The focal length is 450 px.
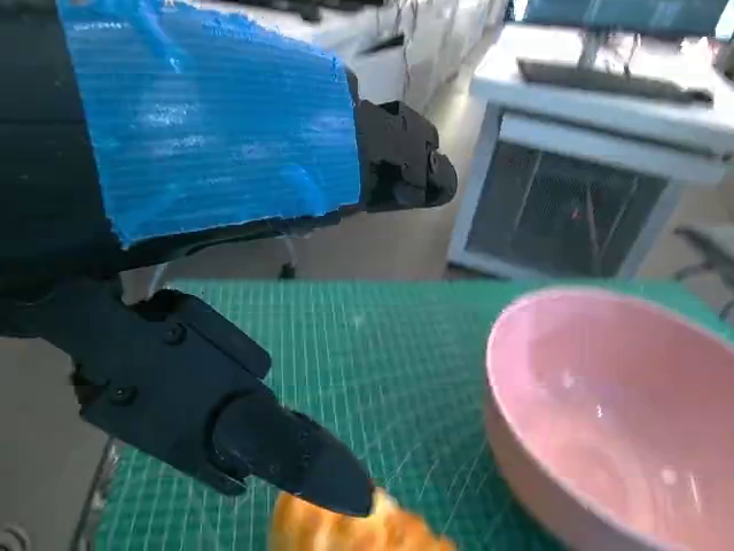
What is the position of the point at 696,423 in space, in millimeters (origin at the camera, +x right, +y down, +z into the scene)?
(229, 100, 307)

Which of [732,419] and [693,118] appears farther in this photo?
[693,118]

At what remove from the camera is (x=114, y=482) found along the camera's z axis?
0.896 ft

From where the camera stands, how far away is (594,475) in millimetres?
312

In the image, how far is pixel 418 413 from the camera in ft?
1.128

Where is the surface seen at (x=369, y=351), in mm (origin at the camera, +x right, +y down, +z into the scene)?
(4, 63, 389)

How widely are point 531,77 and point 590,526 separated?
118.7 centimetres

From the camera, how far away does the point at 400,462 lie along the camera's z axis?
0.309 metres

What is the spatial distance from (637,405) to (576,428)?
0.048 metres

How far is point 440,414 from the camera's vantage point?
0.345 metres

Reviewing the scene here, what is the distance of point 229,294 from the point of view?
427 mm

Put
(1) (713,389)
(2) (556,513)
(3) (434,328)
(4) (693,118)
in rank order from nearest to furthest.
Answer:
(2) (556,513)
(1) (713,389)
(3) (434,328)
(4) (693,118)

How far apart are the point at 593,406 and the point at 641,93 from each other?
1.138 meters

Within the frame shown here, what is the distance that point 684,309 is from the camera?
50.0 cm

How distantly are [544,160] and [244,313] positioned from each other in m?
1.126

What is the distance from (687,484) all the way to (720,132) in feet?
3.532

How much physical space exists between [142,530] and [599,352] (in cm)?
33.3

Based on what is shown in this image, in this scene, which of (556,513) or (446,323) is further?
(446,323)

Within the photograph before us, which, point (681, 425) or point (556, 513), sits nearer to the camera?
point (556, 513)

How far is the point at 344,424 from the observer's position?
329 millimetres

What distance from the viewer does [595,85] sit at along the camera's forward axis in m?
1.146

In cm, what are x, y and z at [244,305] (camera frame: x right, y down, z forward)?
(-11.2, 2.6, 41.8)

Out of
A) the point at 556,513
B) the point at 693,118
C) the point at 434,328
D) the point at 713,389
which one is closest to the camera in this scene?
the point at 556,513
